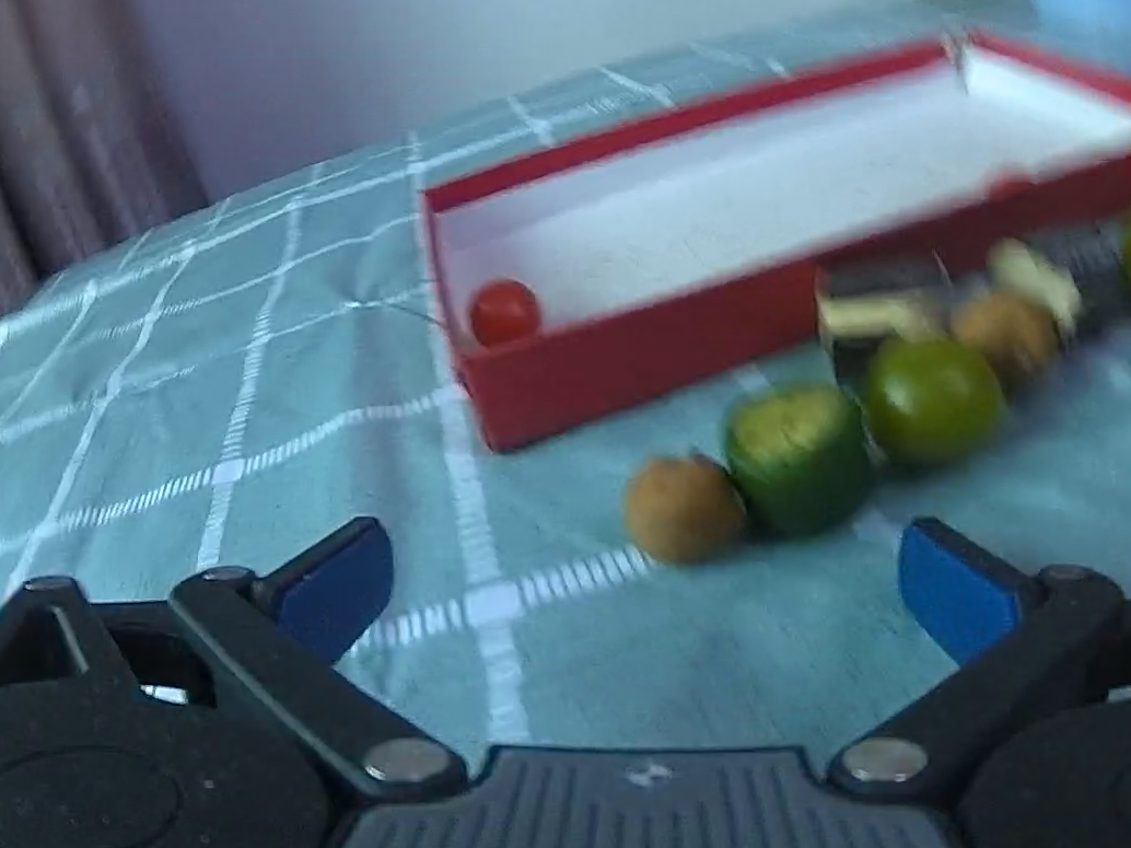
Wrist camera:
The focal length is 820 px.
If the red box seen at x=667, y=240 marks the destination, how far should the cloth seen at x=235, y=383 travel left/right, up/down and forward/back as the camera sees it? Round it.
Answer:
Right 19 cm; up 6 cm; forward 2 cm
Locate the brown fruit seen at x=679, y=507 first; is the cloth seen at x=235, y=383 on its left or right side in the image?
Answer:
Left
Looking at this image, is the brown fruit seen at x=679, y=507 narrow enough for a gripper whose fingers open to 5 cm? Answer yes or no.
Answer:
Yes
How does the brown fruit seen at x=679, y=507 compare with the red box seen at x=667, y=240 in distance from the camera? Answer farther or closer.
Answer:
Closer
In the image, to move the brown fruit seen at x=679, y=507 to the red box seen at x=667, y=240, is the direction down or up?
Answer:
Up
